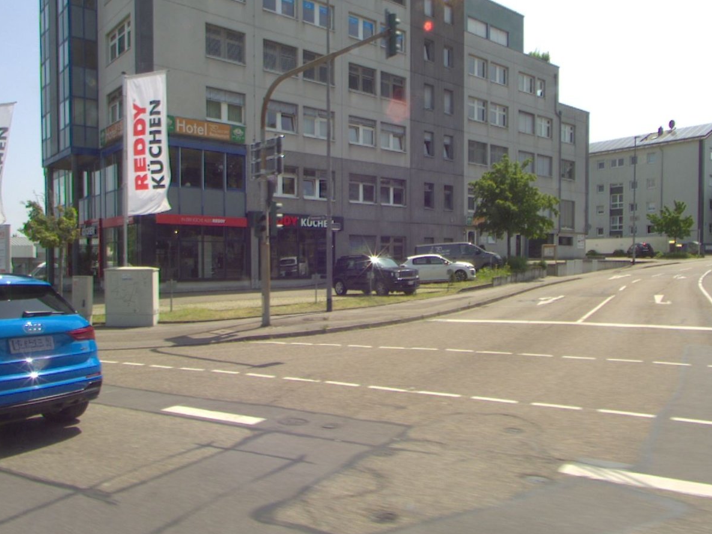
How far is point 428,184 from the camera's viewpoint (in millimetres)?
40354

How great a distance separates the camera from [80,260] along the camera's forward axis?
31412mm

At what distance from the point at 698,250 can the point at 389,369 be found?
61159 mm

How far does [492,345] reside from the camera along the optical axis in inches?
483

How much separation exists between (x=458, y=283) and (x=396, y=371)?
20.7 meters

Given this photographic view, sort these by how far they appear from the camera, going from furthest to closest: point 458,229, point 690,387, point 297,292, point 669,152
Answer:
point 669,152
point 458,229
point 297,292
point 690,387

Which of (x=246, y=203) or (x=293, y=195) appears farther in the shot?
(x=293, y=195)

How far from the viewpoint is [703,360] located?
1011cm

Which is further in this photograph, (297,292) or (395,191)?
(395,191)

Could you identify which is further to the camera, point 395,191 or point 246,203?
point 395,191

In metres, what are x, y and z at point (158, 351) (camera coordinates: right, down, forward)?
(-4.12, 1.69, 12.11)

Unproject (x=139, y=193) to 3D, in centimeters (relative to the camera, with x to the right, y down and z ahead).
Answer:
(-656, -215, 1770)

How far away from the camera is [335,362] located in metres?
10.2

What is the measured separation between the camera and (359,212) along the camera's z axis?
36131 mm

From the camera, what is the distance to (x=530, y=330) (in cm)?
1454

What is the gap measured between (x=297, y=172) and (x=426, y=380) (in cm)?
2602

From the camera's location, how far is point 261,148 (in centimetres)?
1584

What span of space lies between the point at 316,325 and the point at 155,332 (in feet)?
13.6

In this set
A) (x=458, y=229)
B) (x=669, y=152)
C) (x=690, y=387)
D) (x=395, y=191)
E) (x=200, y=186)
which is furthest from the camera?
(x=669, y=152)

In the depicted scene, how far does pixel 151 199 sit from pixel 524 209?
23960 millimetres

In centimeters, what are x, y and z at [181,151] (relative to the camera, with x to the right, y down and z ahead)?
(-854, -541, 2853)

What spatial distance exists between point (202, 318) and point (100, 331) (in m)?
12.1

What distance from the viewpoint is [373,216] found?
121 ft
